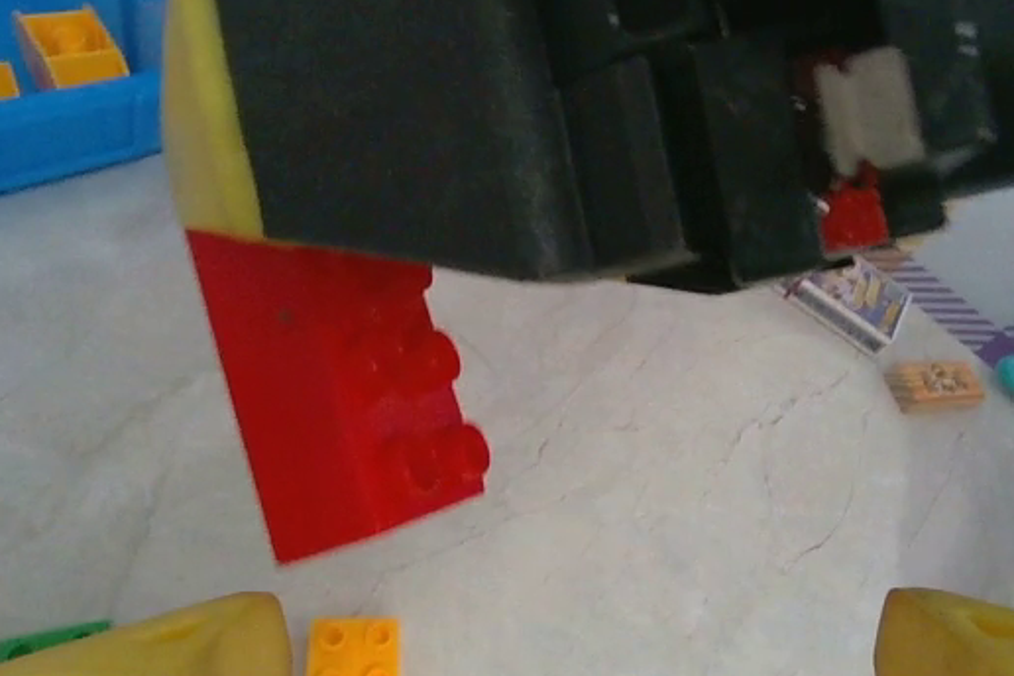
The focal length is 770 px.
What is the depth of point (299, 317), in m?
0.10
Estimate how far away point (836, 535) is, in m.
0.40
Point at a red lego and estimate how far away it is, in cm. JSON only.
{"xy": [338, 364], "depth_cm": 10.3}
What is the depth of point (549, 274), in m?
0.08
